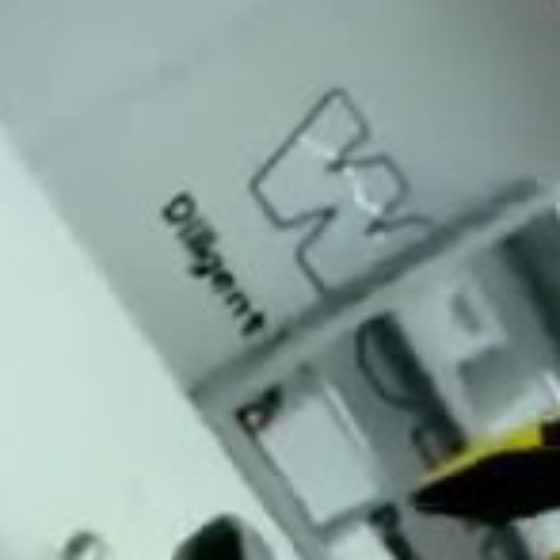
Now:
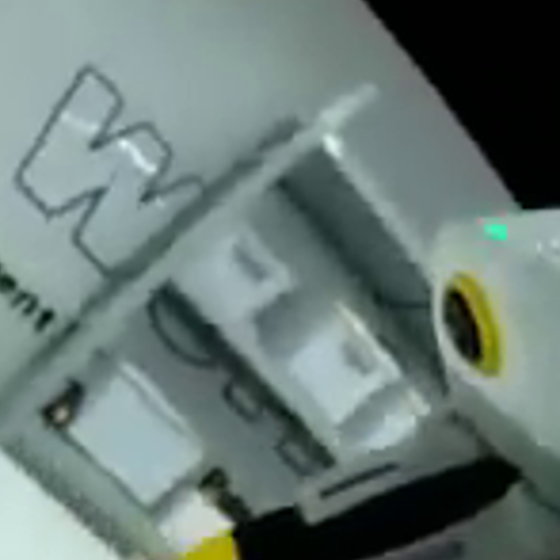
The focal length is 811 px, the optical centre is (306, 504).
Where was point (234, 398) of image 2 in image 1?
[422, 442]
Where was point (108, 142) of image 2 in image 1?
[345, 168]
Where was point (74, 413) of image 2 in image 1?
[266, 420]
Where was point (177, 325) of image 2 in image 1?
[381, 360]
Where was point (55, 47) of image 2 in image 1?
[308, 65]
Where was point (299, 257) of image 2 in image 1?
[514, 317]
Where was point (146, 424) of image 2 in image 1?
[335, 447]
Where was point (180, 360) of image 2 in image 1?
[378, 394]
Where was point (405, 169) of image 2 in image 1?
out of view
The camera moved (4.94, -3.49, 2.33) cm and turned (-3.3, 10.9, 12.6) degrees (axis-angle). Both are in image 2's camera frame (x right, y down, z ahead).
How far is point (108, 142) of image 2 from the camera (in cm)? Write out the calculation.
Same point in image 1: (345, 168)
Lens distortion: too large to triangulate
Estimated depth ≈ 254.1 cm
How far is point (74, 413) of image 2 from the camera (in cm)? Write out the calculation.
Same point in image 1: (266, 420)
Lens distortion: too large to triangulate
Estimated depth ≈ 243.3 cm
